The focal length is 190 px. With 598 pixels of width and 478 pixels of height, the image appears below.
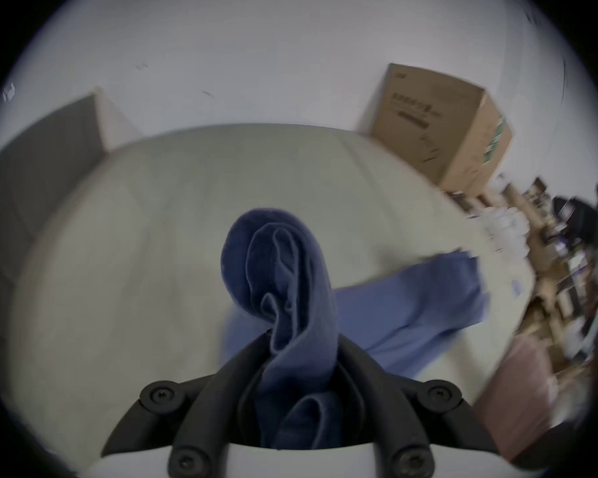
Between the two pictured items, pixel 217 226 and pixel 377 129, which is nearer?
pixel 217 226

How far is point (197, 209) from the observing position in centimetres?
32.1

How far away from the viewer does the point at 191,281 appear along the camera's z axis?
0.225 m

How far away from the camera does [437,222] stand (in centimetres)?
46.8

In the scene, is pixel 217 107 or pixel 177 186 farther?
pixel 217 107

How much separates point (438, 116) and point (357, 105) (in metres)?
0.458

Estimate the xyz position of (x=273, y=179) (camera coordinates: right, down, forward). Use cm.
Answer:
(-6.1, -14.2, 43.2)

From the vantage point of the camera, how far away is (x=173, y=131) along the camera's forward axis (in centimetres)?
65.3

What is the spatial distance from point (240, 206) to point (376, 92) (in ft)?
3.442

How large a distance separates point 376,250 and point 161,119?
1071 mm

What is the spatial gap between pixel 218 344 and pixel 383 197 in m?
0.504

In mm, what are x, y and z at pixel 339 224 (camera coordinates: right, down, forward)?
(79, -29, 362)

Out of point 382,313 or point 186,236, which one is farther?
point 186,236

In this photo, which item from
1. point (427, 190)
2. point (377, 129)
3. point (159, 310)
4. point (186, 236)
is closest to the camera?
point (159, 310)

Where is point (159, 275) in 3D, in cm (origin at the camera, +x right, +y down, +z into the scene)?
(-19.9, 5.1, 21.8)

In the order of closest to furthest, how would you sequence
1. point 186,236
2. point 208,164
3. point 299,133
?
1. point 186,236
2. point 208,164
3. point 299,133

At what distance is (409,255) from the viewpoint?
0.342m

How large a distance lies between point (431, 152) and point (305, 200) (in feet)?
2.296

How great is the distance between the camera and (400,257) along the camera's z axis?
1.092 ft

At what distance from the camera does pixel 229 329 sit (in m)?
0.196

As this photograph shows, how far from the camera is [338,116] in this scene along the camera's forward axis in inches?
34.85

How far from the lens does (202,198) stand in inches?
13.63

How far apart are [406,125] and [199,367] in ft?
3.769
